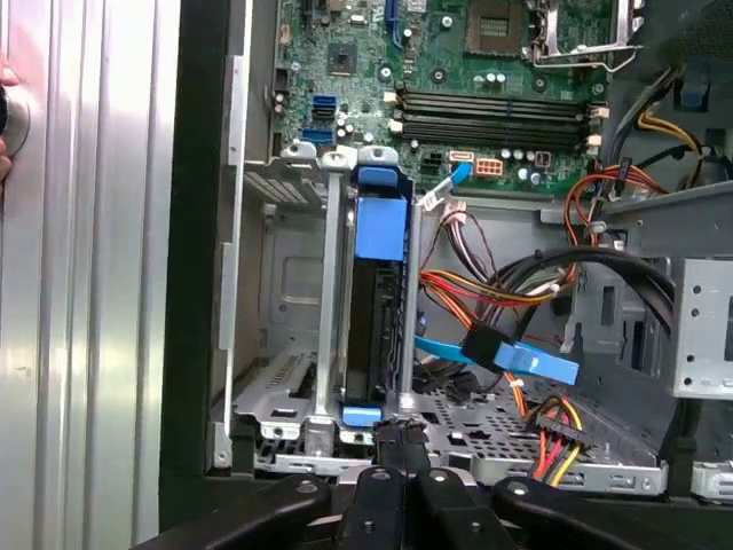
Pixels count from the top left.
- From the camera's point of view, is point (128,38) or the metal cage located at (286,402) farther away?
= point (128,38)
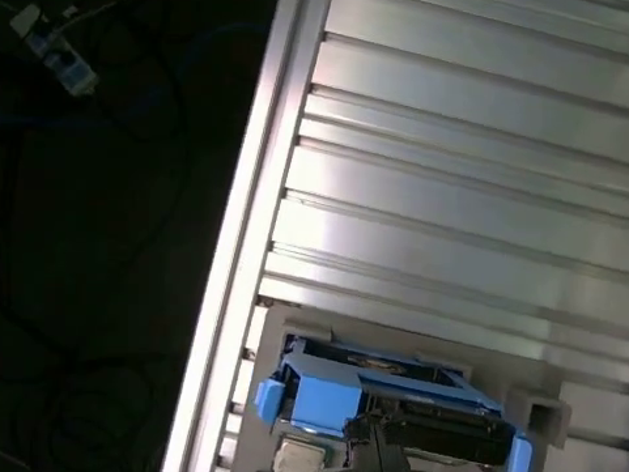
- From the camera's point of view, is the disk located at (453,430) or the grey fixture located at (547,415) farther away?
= grey fixture
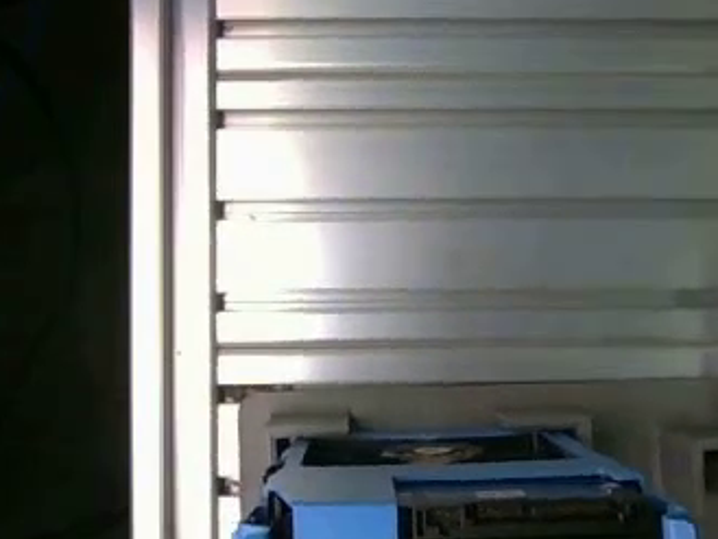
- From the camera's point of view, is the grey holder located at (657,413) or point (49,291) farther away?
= point (49,291)
